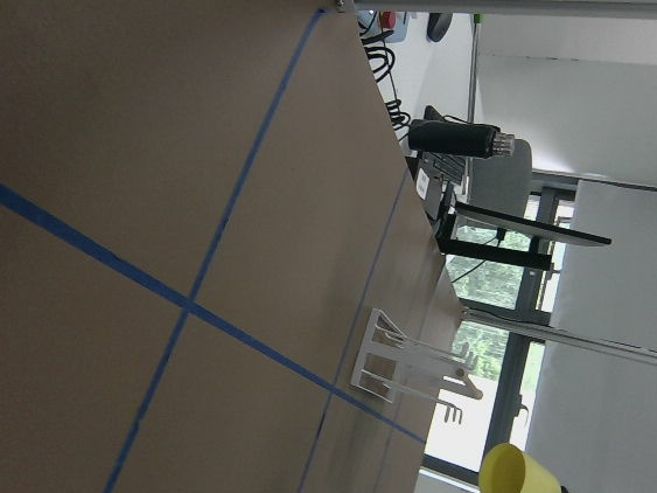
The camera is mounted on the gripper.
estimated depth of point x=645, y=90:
88.1 inches
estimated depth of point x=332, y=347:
31.1 inches
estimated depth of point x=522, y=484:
28.9 inches
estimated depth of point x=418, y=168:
44.3 inches
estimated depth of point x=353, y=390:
35.5 inches
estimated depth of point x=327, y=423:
32.7 inches
